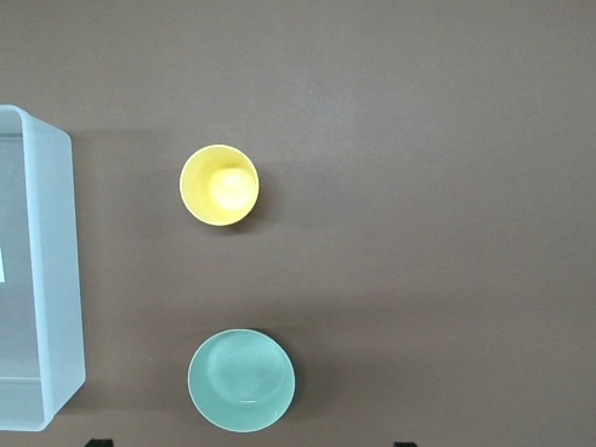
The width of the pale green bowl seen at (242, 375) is 12.2 cm.
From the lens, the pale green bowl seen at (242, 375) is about 56.9 cm away.
